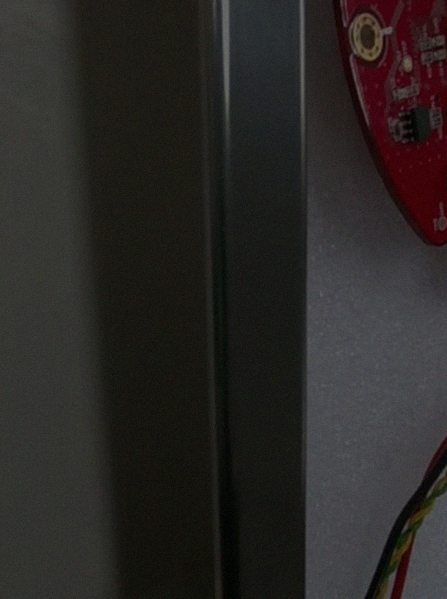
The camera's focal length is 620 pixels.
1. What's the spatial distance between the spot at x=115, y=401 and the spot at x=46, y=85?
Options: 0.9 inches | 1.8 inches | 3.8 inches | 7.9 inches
1.8 inches
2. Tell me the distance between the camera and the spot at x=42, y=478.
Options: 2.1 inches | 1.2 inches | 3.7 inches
3.7 inches
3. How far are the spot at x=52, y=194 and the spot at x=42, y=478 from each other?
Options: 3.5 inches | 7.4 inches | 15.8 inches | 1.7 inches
1.7 inches
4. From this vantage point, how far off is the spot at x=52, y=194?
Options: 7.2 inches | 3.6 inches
3.6 inches
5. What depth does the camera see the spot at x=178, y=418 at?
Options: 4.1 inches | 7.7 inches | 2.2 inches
4.1 inches
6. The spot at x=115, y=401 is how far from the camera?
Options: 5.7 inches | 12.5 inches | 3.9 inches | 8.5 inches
3.9 inches
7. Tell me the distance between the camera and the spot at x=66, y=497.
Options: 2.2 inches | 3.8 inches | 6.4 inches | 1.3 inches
3.8 inches
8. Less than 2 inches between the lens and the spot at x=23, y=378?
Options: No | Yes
No
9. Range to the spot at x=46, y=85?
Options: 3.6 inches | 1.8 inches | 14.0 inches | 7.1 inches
3.6 inches
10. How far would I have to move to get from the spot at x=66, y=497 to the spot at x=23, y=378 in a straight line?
0.8 inches
